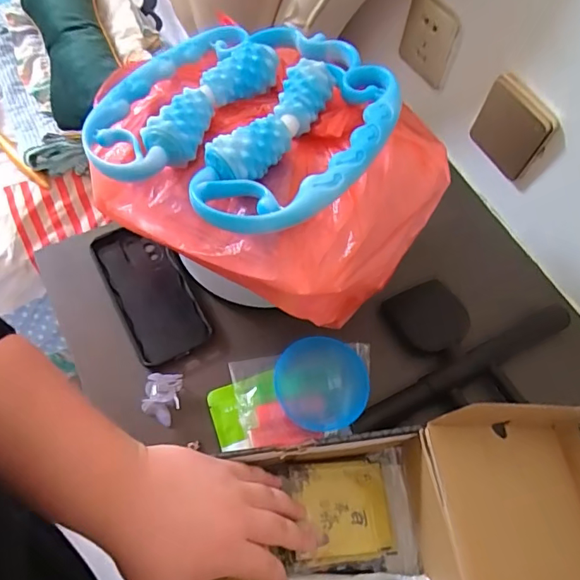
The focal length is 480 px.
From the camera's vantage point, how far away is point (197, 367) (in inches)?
19.36

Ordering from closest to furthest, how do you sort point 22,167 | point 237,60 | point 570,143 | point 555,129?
1. point 237,60
2. point 555,129
3. point 570,143
4. point 22,167

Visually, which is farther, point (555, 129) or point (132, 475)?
point (555, 129)

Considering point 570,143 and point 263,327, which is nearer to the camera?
point 263,327

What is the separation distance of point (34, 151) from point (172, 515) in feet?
2.29

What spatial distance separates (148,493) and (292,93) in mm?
308

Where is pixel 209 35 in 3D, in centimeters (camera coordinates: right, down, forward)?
(-7.6, -23.8, 44.9)

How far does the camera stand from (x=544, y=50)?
0.55 metres

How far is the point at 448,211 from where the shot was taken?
22.66 inches

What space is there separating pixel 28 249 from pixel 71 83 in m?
0.29

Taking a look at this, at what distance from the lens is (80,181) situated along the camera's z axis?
2.687ft

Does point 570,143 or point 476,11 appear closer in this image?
point 476,11

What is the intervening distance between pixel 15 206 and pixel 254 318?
543 mm

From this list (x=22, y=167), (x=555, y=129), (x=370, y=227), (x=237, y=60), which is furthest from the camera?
(x=22, y=167)

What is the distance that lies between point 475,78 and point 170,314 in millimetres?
448

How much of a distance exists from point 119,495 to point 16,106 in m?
0.84

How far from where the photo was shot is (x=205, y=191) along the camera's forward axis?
34.1cm

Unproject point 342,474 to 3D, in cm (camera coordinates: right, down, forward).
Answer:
(4.4, 15.4, 39.8)

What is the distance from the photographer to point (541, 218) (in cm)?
81.2

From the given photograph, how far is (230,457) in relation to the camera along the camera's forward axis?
35.2 centimetres

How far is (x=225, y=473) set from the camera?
0.33 m

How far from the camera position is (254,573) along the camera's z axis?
0.32 meters

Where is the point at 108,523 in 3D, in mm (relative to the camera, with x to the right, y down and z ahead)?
(-108, 140, 286)
